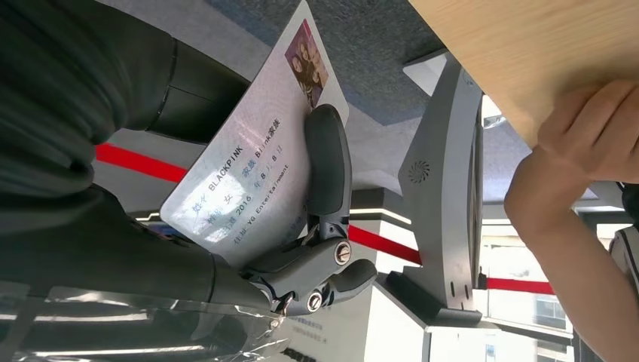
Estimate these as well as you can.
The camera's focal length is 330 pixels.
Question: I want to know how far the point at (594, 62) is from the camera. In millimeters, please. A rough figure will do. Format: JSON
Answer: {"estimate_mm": 247}

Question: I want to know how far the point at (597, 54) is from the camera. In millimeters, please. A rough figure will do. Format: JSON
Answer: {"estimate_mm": 240}

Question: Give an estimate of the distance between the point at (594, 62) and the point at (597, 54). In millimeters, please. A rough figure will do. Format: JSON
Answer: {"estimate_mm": 9}

